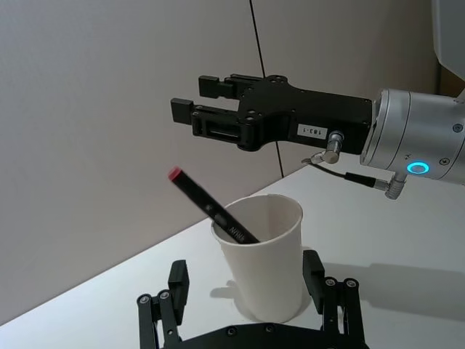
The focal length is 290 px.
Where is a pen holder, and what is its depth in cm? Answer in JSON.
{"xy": [265, 267], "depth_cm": 25.1}
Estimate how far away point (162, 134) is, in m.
0.449
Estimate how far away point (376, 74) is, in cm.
65.5
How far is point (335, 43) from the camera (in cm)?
57.2
